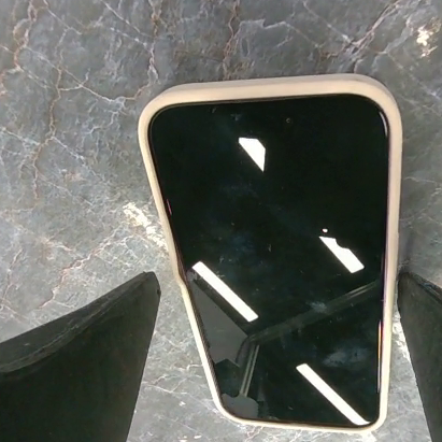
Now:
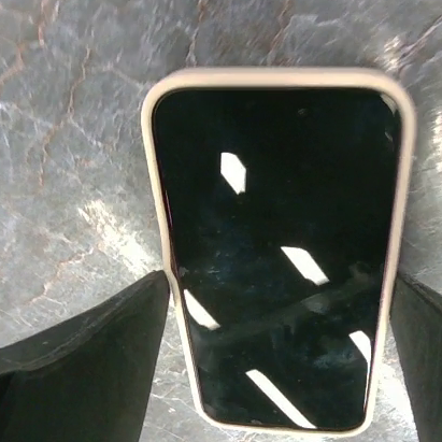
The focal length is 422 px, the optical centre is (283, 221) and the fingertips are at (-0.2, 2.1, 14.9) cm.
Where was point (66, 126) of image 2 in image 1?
[50, 143]
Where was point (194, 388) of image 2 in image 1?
[210, 383]
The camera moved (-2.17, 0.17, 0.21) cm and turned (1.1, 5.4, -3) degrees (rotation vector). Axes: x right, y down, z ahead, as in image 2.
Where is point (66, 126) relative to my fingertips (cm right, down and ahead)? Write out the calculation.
Same point in image 1: (50, 143)
Lens distortion: small
With the camera's turn undone = (50, 143) rotated by (-1.1, -5.4, 3) degrees = (1, 133)
Parallax in x = 1 − 66 = -65 px
Pixels from centre = 1 − 283 = -282 px
Depth = (focal length × move right − pixels from centre × move ahead) / parallax = (422 × (-2.17) − (-282) × 0.21) / (-65) = (-915.74 − (-59.22)) / (-65) = -856.52 / (-65) = 13.2 cm
Right of the camera = (x − centre x) × depth / focal length = (66 − 283) × 13.2 / 422 = -6.8 cm
Down from the camera = (y − centre y) × depth / focal length = (126 − 221) × 13.2 / 422 = -3.0 cm
Offset = (right, down, depth) − fingertips = (-6.8, -3.0, 13.2) − (-0.2, 2.1, 14.9) = (-6.6, -5.1, -1.7) cm
Would closing now pinch that exact spot? no
